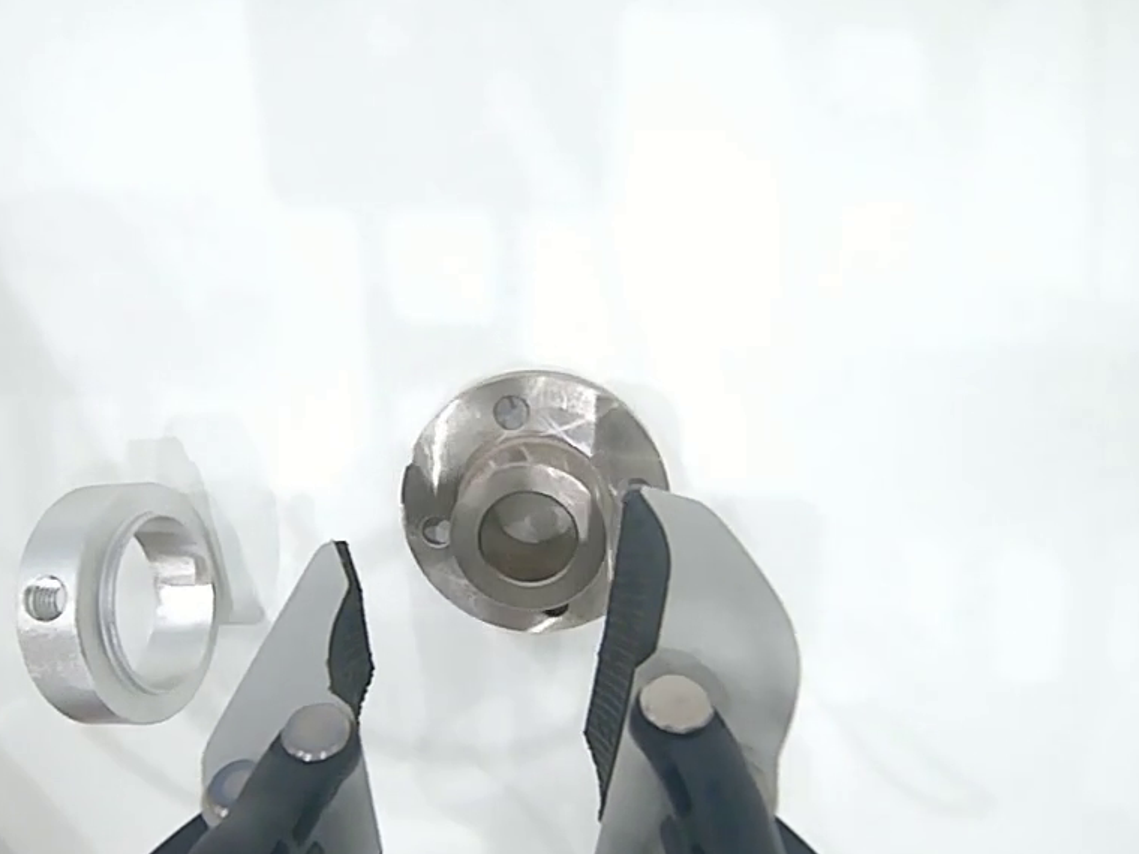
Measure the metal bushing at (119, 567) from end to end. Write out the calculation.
Physical size ≈ 4.6 cm
Endpoints: (119, 484), (119, 721)
Size in the image = 721 − 484 = 237 px
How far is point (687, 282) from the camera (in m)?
0.138
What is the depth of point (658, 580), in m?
0.103
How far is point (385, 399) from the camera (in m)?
0.151
